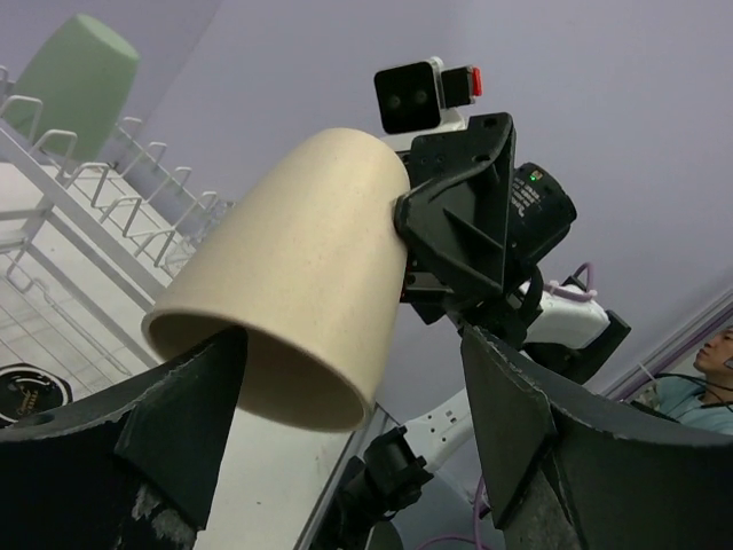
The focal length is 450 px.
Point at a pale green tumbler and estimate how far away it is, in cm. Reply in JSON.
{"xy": [80, 73], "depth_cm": 35.6}
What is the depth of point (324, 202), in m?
0.15
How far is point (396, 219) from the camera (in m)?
0.16
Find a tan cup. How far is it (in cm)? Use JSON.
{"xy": [301, 266], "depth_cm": 12.9}
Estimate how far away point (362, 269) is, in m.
0.14
